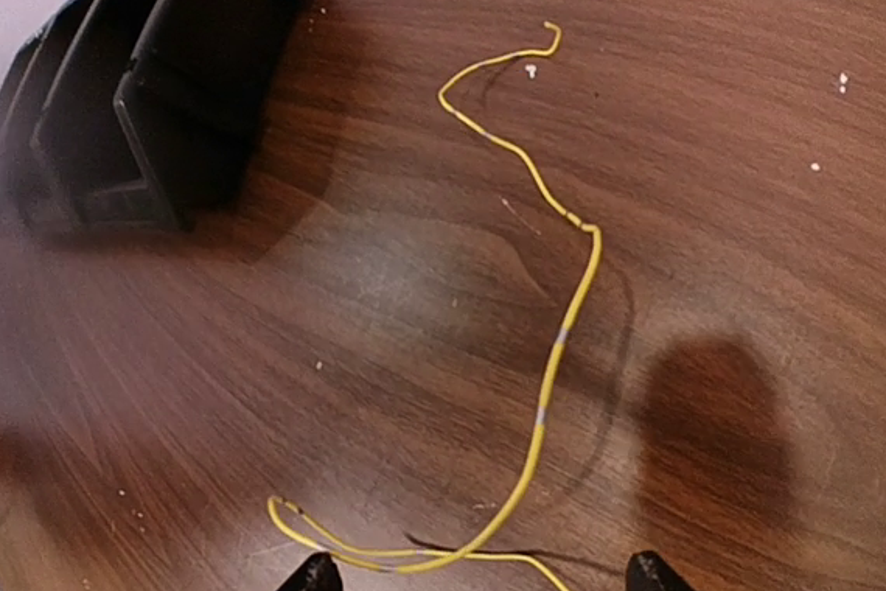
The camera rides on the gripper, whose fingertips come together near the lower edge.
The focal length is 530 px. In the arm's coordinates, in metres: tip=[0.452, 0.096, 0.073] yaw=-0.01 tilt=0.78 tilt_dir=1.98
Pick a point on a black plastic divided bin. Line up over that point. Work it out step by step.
Black plastic divided bin: at (126, 112)
Where the gripper would land: (558, 537)
Offset right in the image ≈ -0.139 m
Offset up in the image ≈ 0.148 m
Image right, in the arm's axes = (cos(yaw), sin(yaw)) = (cos(-0.01), sin(-0.01)) = (1.000, -0.010)
Image up, in the arm's axes = (-sin(yaw), cos(yaw)) = (0.010, 1.000)
Move = offset right × image right + offset up × image up = -0.139 × (1.000, -0.010) + 0.148 × (0.010, 1.000) = (-0.138, 0.149) m
Goal = tip + move = (0.452, 0.096) + (-0.138, 0.149) = (0.314, 0.245) m
Length of the move = √((-0.138)² + 0.149²) = 0.203 m
Lined up to begin with (within 0.02 m)? 0.203 ≥ 0.02, so no
